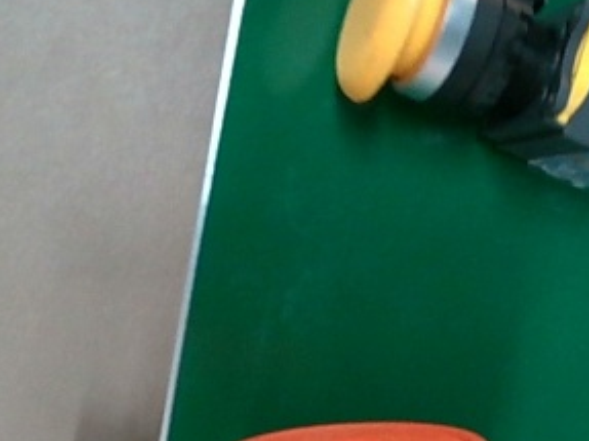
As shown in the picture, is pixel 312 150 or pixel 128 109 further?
pixel 128 109

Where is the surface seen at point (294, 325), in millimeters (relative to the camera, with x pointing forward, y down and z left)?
(179, 24, 0)

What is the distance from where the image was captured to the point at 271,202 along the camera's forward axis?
18.0cm

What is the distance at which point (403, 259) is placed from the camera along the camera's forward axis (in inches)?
7.20

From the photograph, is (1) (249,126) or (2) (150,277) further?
(2) (150,277)

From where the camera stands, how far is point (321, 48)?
0.18 meters

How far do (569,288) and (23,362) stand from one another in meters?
0.16

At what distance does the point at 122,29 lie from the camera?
246 mm

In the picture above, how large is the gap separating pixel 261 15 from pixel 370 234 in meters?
0.05

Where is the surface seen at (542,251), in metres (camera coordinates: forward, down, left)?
(0.187, 0.007, -0.060)

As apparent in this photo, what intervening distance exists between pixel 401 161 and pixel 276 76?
0.03 meters

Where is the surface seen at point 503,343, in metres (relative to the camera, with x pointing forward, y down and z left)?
(0.185, 0.030, -0.050)

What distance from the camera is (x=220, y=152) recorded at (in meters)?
0.18

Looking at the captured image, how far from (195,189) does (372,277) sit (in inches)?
3.32

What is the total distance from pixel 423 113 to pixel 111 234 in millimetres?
106

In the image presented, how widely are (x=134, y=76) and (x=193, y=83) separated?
1.7 cm

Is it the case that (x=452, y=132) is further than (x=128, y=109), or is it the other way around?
(x=128, y=109)

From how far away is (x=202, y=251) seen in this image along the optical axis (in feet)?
0.58

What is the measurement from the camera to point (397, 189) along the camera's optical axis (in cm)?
18.3

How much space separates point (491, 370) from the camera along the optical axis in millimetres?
185

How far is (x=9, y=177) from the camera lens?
24.1 centimetres
